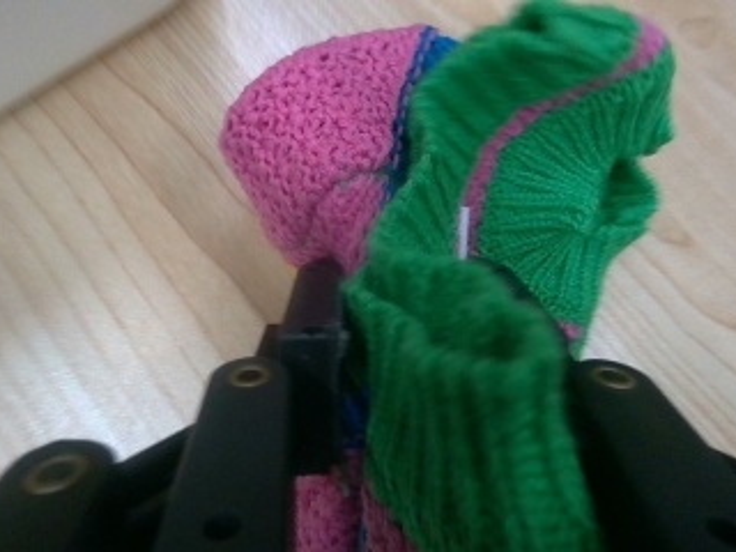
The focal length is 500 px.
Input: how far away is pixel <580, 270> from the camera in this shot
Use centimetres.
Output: It's roughly 9.3 cm from the lens.
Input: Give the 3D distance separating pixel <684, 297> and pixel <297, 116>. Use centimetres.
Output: The distance is about 12.8 cm.
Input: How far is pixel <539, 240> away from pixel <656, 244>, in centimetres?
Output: Around 8.4 cm, point to point.
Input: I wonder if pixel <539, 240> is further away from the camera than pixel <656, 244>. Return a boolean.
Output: false
